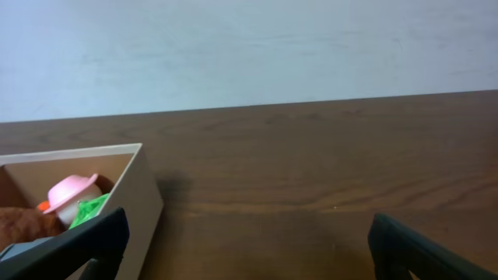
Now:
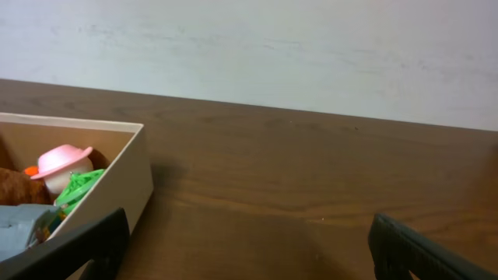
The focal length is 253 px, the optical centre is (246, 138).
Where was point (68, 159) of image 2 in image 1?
[76, 188]
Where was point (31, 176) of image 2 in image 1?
[44, 211]
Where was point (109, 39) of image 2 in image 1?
[101, 66]
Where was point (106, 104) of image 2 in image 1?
[109, 129]
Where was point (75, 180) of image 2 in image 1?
[84, 208]
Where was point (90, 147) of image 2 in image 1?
[95, 174]
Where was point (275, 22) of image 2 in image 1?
[257, 20]
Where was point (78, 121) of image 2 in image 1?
[79, 151]
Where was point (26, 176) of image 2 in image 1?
[39, 212]
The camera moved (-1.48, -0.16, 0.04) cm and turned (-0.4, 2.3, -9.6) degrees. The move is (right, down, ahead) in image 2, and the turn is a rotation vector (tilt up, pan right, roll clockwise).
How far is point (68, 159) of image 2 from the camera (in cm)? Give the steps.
Same point in image 1: (76, 188)
Lens distortion: small
Without the rotation = (76, 188) rotated by (0.4, -2.3, 9.6) degrees = (55, 157)
Disparity in x = 55 − 68 = -13 px
Pixels from centre = 55 − 246 = -191 px
Depth = (focal length × move right − pixels from centre × move ahead) ÷ disparity = (253 × (-1.48) − (-191) × 0.04) ÷ (-13) = (-374.44 − (-7.64)) ÷ (-13) = -366.8 ÷ (-13) = 28.2 cm
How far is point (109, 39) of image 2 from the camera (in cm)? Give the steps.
Same point in image 1: (101, 66)
Lens distortion: small
Without the rotation = (101, 66) rotated by (0.4, -2.3, 9.6) degrees = (102, 38)
Disparity in x = 102 − 109 = -7 px, too small to triangulate
Depth by eye ≈ 57.2 cm
